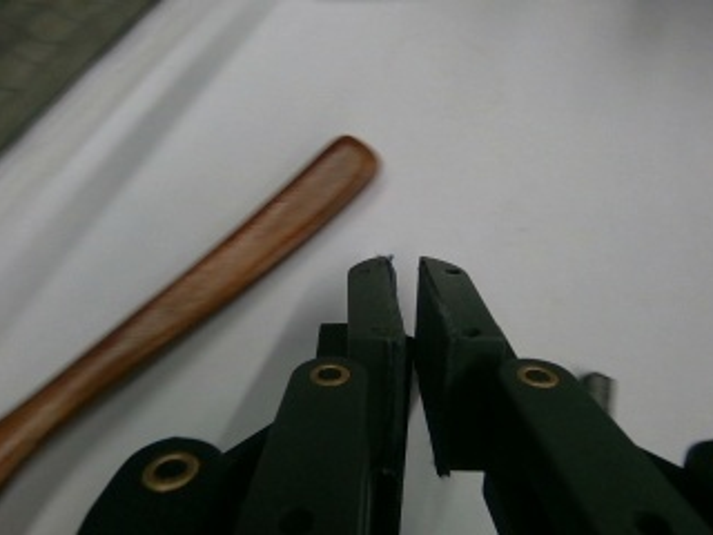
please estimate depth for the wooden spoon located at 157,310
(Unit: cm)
10.5 cm from the camera.

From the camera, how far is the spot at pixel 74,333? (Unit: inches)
The spot at pixel 74,333 sits about 4.2 in away.

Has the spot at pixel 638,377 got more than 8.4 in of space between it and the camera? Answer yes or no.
No

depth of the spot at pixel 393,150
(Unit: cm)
That's 14.1 cm.

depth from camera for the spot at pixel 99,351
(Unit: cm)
That's 9.9 cm.

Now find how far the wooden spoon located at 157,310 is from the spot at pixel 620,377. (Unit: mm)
roughly 110 mm

